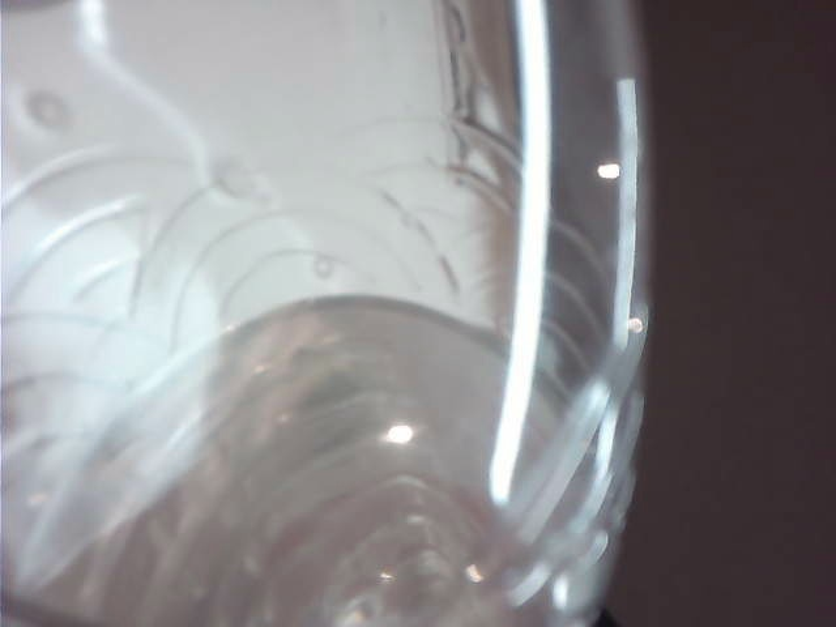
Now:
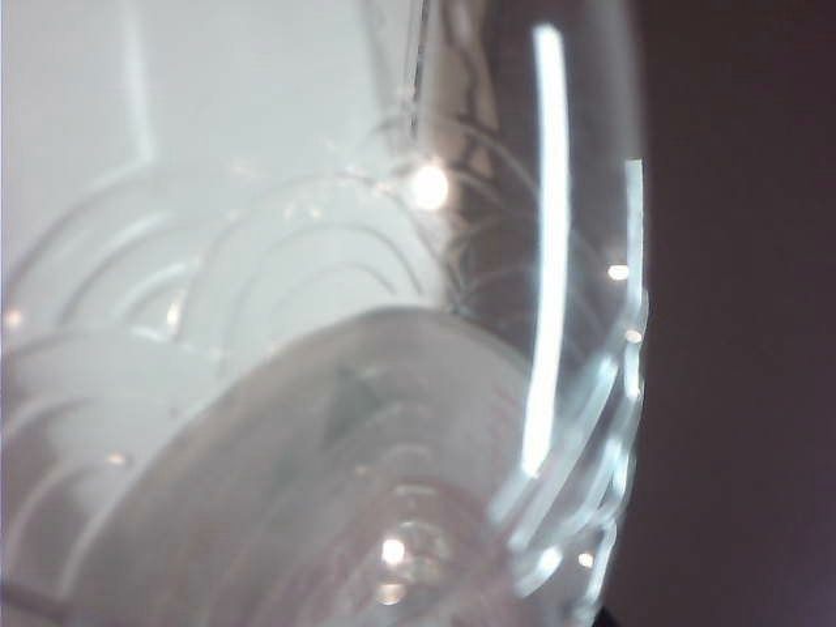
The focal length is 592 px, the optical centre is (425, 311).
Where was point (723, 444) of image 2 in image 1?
out of view
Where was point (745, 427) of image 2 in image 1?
out of view
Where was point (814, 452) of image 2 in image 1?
out of view
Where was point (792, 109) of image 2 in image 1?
out of view
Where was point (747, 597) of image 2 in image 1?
out of view
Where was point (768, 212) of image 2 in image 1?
out of view
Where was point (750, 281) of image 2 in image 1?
out of view
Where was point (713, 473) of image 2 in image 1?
out of view
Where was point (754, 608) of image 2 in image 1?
out of view
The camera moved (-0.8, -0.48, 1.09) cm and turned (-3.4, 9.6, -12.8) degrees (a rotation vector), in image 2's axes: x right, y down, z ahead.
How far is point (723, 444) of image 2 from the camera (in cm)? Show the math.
Match in image 1: out of view, so can't triangulate
Estimated depth ≈ 43.1 cm
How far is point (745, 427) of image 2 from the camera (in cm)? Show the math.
Match in image 1: out of view, so can't triangulate
Estimated depth ≈ 42.4 cm
